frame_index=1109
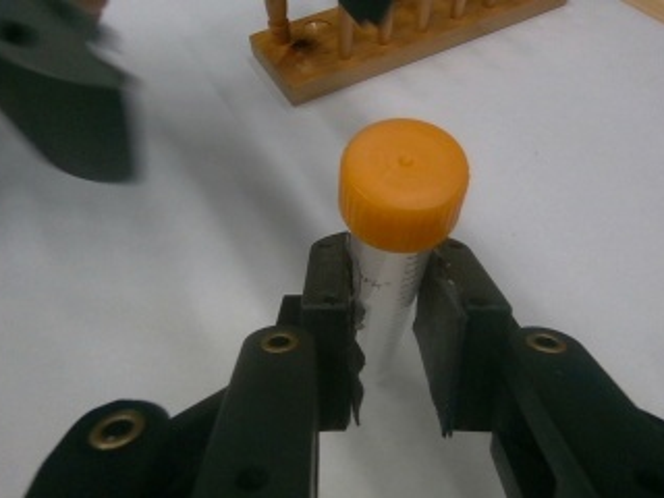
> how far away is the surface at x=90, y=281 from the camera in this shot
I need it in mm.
Its depth is about 227 millimeters.
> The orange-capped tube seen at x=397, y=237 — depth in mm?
Maybe 72 millimeters.
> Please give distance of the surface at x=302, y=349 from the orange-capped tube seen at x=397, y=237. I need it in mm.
My estimate is 23 millimeters.
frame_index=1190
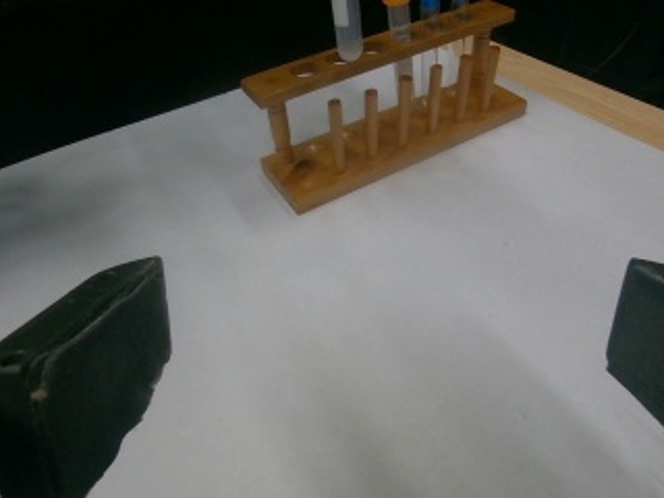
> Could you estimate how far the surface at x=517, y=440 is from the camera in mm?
It's about 218 millimeters away.
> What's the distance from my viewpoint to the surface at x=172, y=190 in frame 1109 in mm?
Approximately 257 millimeters.
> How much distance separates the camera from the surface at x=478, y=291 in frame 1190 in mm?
The surface at x=478, y=291 in frame 1190 sits about 282 millimeters away.
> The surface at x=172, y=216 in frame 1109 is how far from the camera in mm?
246 millimeters from the camera.
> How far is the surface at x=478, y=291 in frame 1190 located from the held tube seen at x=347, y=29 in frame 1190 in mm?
It's about 192 millimeters.
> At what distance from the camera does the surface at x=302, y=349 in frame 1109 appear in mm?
Roughly 70 millimeters.
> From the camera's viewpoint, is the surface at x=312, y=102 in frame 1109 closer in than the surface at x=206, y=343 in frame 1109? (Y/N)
N
